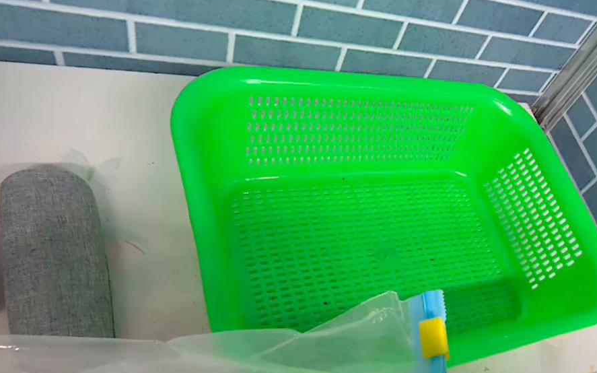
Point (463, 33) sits 0.570 m from the camera.
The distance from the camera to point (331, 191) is 0.481 m.
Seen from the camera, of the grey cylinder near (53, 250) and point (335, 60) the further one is point (335, 60).
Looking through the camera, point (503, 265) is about 0.476 m away.
